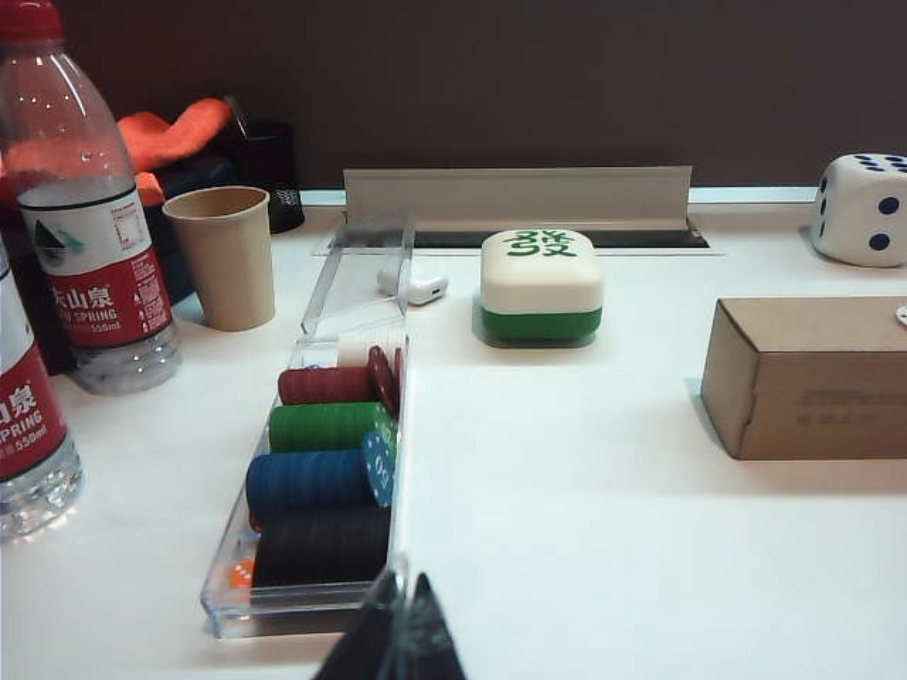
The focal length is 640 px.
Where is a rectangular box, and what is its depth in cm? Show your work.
Location: (804, 378)
Endpoints: (804, 298), (804, 458)
Size in pixels = 458 - 298 = 160 px
Real size ≈ 8.9 cm
Depth = focal length · real size / size in pixels = 640 · 8.9 / 160 = 35.6 cm
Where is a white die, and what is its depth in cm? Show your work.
Location: (858, 227)
Endpoints: (858, 155), (858, 264)
Size in pixels = 264 - 155 = 109 px
Real size ≈ 9.6 cm
Depth = focal length · real size / size in pixels = 640 · 9.6 / 109 = 56.4 cm
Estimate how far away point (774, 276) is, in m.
0.554
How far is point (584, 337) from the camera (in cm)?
47.2
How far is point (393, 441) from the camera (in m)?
0.339
